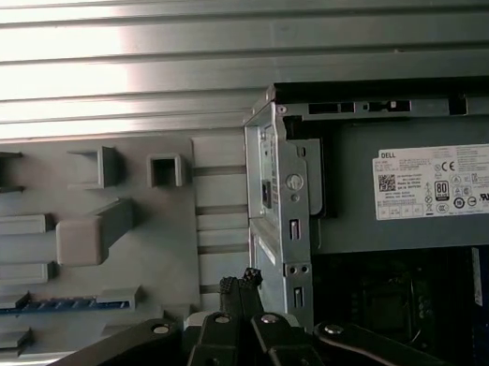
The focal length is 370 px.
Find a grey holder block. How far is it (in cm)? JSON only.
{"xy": [86, 238], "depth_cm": 23.1}
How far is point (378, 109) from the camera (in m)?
0.21
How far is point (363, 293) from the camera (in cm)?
35.7
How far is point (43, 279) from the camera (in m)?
0.35
